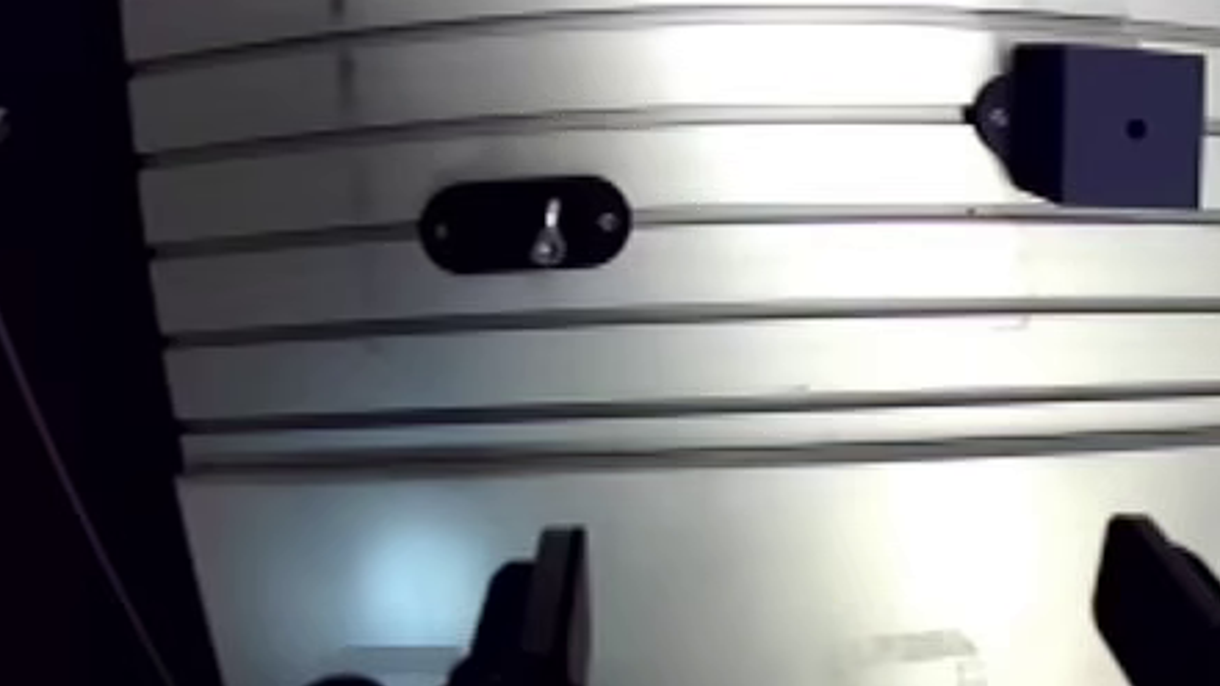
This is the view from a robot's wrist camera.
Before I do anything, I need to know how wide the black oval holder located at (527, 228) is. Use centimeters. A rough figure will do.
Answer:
5 cm
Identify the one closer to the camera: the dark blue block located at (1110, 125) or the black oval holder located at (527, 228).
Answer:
the dark blue block
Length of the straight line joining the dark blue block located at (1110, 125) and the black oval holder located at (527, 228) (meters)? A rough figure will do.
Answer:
0.28 m
